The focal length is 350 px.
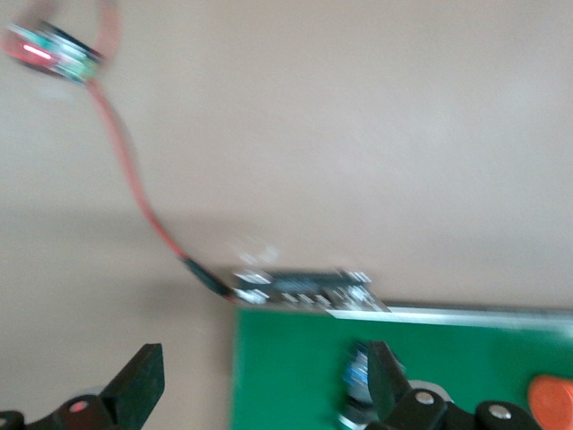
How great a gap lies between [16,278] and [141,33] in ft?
0.874

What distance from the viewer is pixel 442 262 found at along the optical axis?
0.375m

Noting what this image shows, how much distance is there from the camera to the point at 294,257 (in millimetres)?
360

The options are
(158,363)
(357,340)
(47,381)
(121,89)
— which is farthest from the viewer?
(47,381)

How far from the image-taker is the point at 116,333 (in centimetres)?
35.2

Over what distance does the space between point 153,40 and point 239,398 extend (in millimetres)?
336

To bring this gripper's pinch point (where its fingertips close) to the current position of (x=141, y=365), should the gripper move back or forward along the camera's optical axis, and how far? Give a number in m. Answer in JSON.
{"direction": "back", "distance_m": 0.035}

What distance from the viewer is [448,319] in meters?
0.308

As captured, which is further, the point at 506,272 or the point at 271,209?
the point at 506,272

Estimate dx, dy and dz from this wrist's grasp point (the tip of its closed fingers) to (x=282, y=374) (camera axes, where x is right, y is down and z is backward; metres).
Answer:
(0.004, 0.072, -0.135)

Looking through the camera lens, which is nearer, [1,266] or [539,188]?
[1,266]

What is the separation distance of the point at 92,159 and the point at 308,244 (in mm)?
227

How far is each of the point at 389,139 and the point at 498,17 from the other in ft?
0.544

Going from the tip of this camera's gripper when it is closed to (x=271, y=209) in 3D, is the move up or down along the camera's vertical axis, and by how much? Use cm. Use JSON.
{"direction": "up", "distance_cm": 7.2}

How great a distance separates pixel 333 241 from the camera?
362mm

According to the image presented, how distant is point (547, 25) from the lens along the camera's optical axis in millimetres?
357

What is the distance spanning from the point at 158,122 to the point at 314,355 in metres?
0.260

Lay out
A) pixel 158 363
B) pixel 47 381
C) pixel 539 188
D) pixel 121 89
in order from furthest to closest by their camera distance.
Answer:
pixel 539 188 → pixel 47 381 → pixel 121 89 → pixel 158 363

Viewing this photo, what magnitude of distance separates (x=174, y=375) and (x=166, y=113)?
0.268m

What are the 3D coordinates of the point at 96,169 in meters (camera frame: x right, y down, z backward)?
(-0.187, -0.048, -0.333)

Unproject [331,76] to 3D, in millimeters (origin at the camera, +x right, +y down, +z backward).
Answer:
(42, -141, -343)

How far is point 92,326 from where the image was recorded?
1.146 ft

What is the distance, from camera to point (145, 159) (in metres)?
0.336

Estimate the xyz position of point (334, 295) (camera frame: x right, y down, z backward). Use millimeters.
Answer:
(41, 70, -319)

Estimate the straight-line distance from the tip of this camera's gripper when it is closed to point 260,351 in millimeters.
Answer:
142

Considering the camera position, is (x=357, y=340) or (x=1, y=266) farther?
(x=1, y=266)

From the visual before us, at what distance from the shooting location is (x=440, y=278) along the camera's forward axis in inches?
14.83
